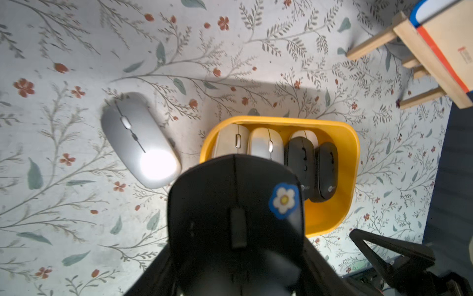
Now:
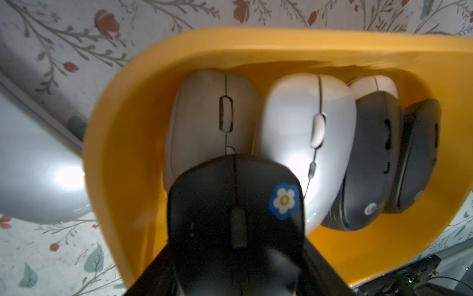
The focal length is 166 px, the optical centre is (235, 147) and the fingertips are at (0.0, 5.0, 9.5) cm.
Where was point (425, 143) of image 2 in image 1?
[326, 160]
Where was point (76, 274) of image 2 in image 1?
[141, 229]
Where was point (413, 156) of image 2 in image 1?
[321, 166]
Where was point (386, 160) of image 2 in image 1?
[305, 165]
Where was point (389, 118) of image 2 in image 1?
[304, 147]
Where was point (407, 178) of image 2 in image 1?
[320, 177]
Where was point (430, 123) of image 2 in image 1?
[327, 151]
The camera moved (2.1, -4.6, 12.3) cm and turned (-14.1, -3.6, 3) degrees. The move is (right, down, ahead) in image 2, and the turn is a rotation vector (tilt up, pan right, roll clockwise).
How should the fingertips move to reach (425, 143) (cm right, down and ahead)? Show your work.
Match in image 1: (326, 160)
Lens distortion: small
Without the rotation = (326, 160) rotated by (14.1, 3.6, -3) degrees = (341, 113)
Shift in x = 341 − 425 = -84 px
Pixels from centre = 341 − 235 = 106 px
Depth = (focal length × move right − pixels from centre × move ahead) ÷ shift = (166 × 2.1 − 106 × 12.3) ÷ (-84) = (348.6 − 1303.8) ÷ (-84) = -955.2 ÷ (-84) = 11.4 cm
Right of the camera = (x − centre x) × depth ÷ focal length = (425 − 235) × 11.4 ÷ 166 = 13.0 cm
Down from the camera = (y − centre y) × depth ÷ focal length = (143 − 147) × 11.4 ÷ 166 = -0.3 cm
From the fingertips = (right, down, depth) − fingertips = (13.0, -0.3, 11.4) − (0.0, 5.0, 9.5) = (13.0, -5.3, 1.9) cm
Is that point where the fingertips would close? no
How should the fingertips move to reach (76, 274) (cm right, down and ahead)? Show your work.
Match in image 1: (141, 229)
Lens distortion: small
Without the rotation = (141, 229) rotated by (14.1, 3.6, -3) degrees = (164, 185)
Shift in y = 185 − 274 = -89 px
Pixels from centre = 185 − 147 = 38 px
Depth = (focal length × move down − pixels from centre × move ahead) ÷ shift = (166 × (-4.6) − 38 × 12.3) ÷ (-89) = (-763.6 − 467.4) ÷ (-89) = -1231 ÷ (-89) = 13.8 cm
Right of the camera ≈ -13.3 cm
Down from the camera ≈ 9.9 cm
From the fingertips = (right, down, depth) − fingertips = (-13.3, 9.9, 13.8) − (0.0, 5.0, 9.5) = (-13.3, 4.9, 4.3) cm
Is that point where the fingertips would close? no
